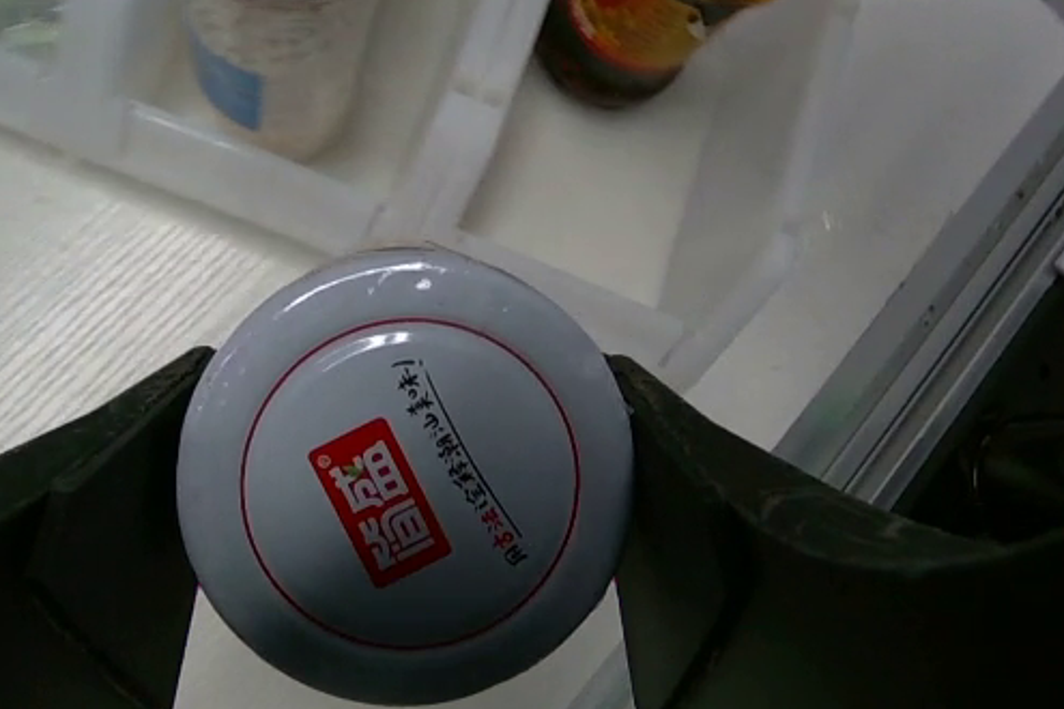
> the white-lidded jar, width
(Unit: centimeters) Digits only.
5.8
